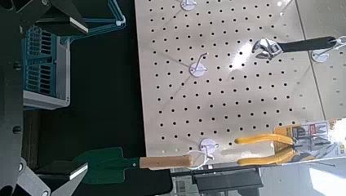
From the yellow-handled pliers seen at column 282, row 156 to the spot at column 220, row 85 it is 7 inches.
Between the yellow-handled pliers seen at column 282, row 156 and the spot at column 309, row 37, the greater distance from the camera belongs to the spot at column 309, row 37.
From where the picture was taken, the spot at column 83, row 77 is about 17 inches away.
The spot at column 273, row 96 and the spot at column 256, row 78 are 2 inches apart.
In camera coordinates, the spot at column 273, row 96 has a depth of 16 inches.
